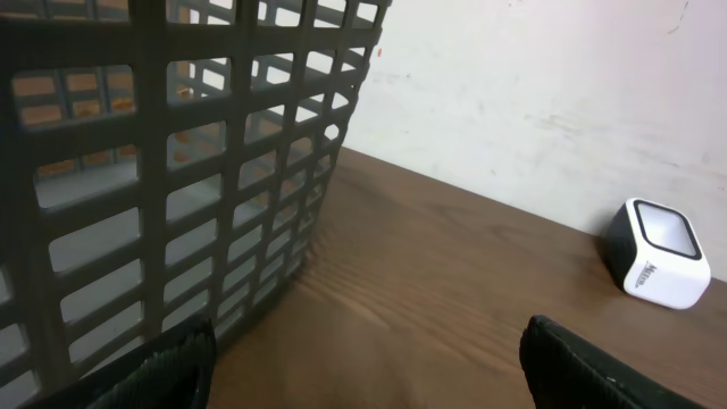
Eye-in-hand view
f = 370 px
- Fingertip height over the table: 16.8cm
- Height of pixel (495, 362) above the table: 0.0cm
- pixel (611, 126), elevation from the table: 16.0cm
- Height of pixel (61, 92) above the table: 10.8cm
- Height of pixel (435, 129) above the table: 7.6cm
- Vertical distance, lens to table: 24.4cm
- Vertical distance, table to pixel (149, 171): 17.9cm
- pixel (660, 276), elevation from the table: 3.7cm
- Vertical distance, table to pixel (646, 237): 6.7cm
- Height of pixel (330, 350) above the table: 0.0cm
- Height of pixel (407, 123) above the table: 7.0cm
